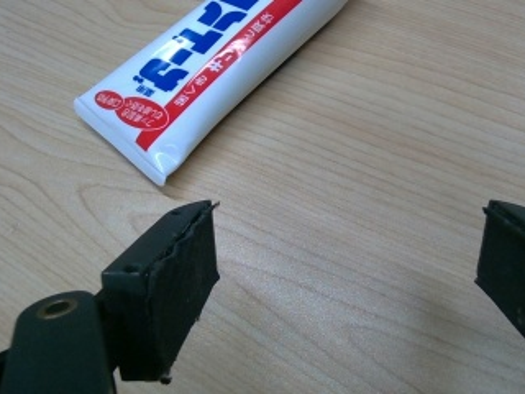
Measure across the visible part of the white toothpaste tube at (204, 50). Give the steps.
True size ≈ 4.2 cm
Opposite edges: (177, 22), (246, 93)
Size in the image = sqrt((246 - 177)^2 + (93 - 22)^2) = 99 px
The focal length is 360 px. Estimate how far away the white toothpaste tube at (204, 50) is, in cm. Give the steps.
Depth = focal length * true size / size in the image = 360 * 4.2 / 99 = 15.3 cm
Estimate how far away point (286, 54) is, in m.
0.161
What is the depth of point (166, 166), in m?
0.135
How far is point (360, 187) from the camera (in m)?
0.140
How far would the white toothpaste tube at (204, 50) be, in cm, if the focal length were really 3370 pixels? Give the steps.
Depth = focal length * true size / size in the image = 3370 * 4.2 / 99 = 143.0 cm
